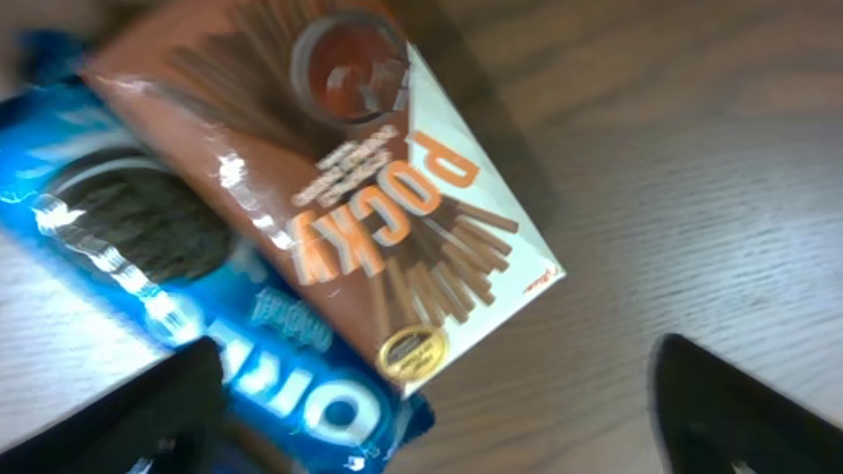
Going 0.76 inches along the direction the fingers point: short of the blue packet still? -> Yes.
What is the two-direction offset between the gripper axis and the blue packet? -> 3.7 inches to the left, then 1.0 inches up.
